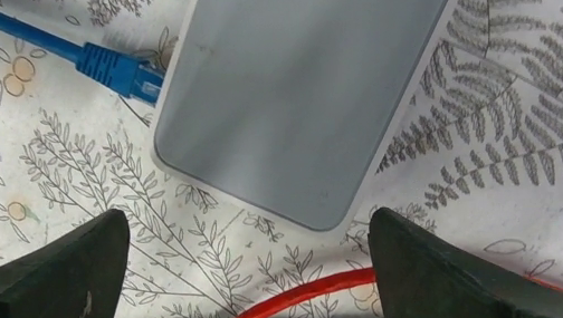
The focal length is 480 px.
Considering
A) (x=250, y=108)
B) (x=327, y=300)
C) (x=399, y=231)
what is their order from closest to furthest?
(x=399, y=231), (x=250, y=108), (x=327, y=300)

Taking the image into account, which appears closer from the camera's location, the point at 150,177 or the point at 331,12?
the point at 331,12

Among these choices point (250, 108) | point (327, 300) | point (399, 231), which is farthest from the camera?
point (327, 300)

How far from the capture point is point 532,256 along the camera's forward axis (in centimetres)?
16.3

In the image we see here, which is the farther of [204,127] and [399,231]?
[204,127]

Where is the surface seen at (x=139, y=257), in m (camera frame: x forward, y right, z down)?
(0.187, -0.056, 0.039)

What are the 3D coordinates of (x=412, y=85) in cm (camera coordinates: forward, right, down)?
(14.2, 3.8, -2.1)

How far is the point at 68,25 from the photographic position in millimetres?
170

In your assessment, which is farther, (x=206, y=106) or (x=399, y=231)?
(x=206, y=106)

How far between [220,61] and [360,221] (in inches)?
2.86

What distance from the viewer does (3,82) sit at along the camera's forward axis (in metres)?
0.18

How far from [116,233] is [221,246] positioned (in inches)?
2.12

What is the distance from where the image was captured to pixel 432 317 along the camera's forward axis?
0.325 feet

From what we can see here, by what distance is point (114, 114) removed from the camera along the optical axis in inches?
6.89

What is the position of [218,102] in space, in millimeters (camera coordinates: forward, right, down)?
(148, -20, -18)

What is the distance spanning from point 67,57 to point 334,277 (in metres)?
0.12

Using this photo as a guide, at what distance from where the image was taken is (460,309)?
87mm

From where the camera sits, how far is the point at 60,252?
101 mm

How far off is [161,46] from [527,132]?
0.12 meters

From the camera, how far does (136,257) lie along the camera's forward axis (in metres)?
0.19

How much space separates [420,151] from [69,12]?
0.13 meters

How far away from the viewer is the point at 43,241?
0.631 feet
